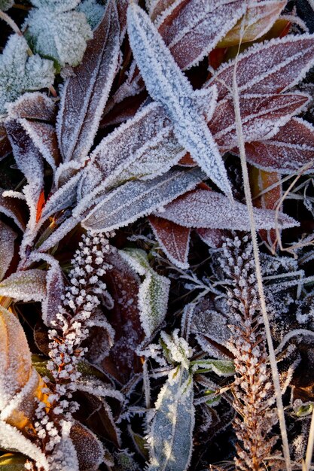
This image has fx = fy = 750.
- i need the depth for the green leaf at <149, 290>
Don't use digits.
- Ten inches
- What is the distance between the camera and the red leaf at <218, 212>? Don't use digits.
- Nine inches
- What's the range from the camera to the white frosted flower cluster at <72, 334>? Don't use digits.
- Nine inches
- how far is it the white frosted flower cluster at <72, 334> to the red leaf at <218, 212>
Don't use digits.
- Two inches
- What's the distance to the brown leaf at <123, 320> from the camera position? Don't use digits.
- Ten inches
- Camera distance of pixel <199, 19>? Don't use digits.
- Nine inches
